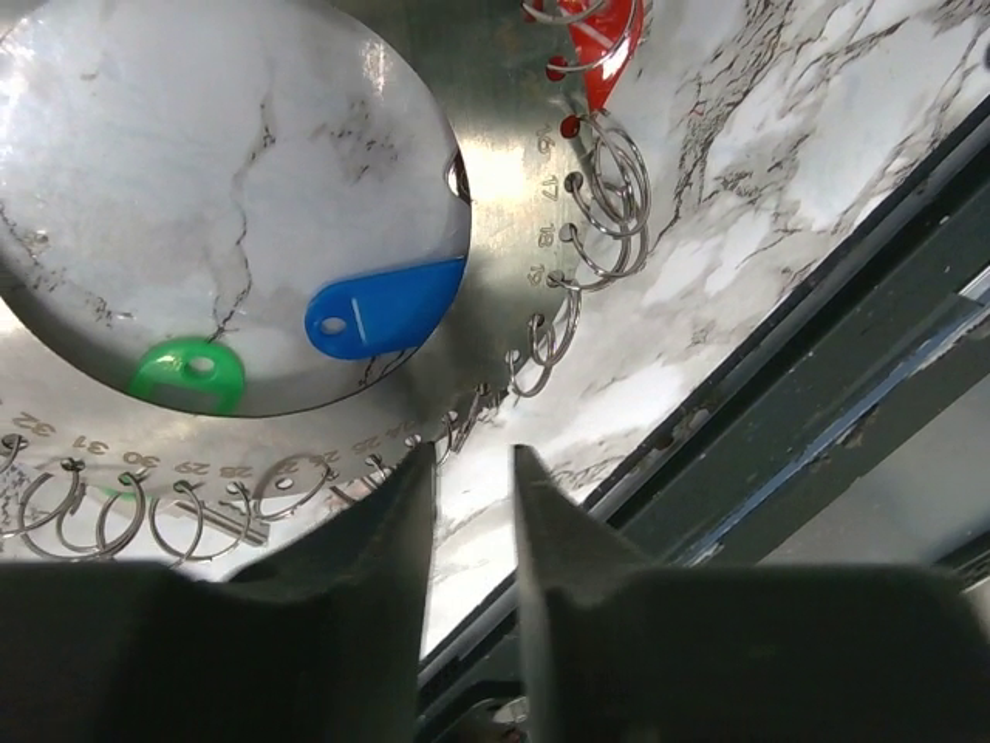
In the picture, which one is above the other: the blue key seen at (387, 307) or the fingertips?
The blue key seen at (387, 307)
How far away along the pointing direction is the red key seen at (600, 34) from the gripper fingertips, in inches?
About 1.5 inches
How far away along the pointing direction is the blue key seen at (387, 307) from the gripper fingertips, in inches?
About 0.8 inches
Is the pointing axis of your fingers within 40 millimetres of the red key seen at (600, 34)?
No
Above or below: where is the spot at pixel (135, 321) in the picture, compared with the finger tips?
Above
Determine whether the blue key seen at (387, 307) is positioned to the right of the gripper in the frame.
No
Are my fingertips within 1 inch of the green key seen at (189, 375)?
No
